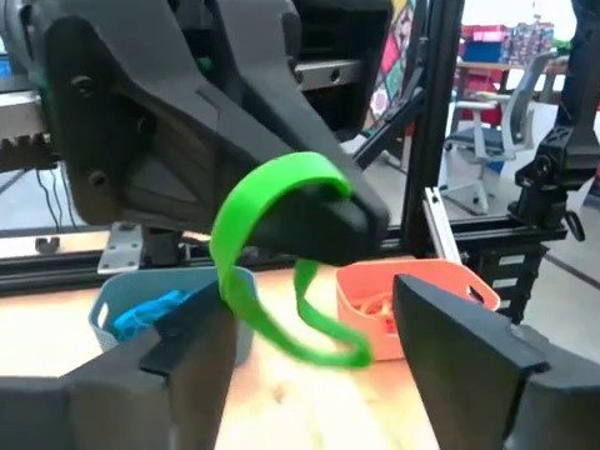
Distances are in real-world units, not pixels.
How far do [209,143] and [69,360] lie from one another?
1.287 ft

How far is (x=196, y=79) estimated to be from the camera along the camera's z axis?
9.4cm

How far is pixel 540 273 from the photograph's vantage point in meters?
2.199

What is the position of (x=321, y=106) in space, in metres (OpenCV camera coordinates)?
(0.010, -0.053, 0.184)

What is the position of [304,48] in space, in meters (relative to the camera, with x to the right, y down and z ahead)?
(0.002, -0.070, 0.161)

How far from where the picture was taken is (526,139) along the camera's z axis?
2.680 metres

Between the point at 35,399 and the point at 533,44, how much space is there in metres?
3.852

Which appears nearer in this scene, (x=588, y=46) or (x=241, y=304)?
(x=241, y=304)

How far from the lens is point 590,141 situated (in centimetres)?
63.2

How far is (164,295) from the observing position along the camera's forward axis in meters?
0.436

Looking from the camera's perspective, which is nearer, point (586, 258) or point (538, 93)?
point (586, 258)

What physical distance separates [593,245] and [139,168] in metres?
3.034

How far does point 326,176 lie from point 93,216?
2.69 inches

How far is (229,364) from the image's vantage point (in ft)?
0.308

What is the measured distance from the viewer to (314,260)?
0.286ft

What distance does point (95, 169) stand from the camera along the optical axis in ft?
0.330

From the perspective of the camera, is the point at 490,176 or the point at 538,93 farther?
the point at 490,176
